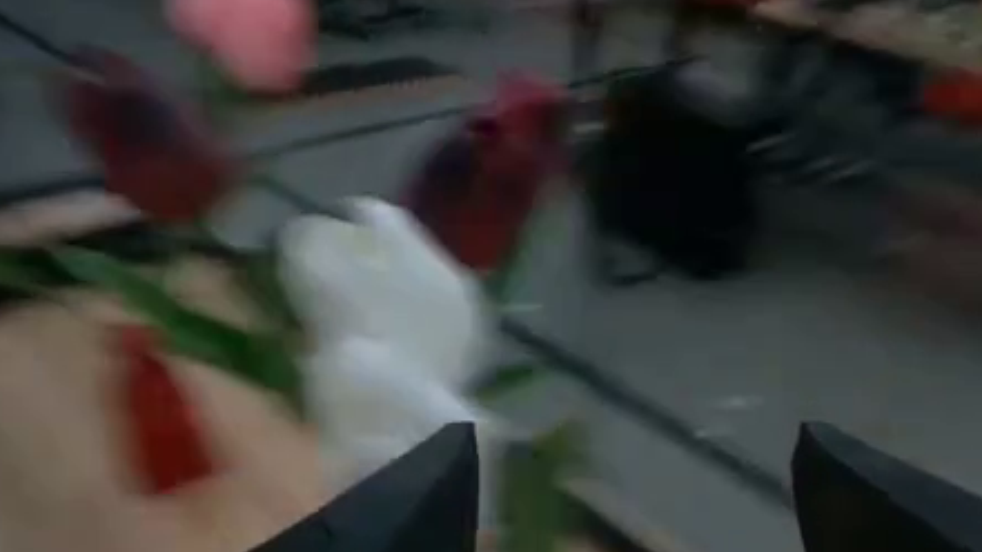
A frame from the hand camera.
The true width of the dark red tulip at (x=145, y=134) is three centimetres.
From where the picture was taken, the dark red tulip at (x=145, y=134) is about nineteen centimetres away.
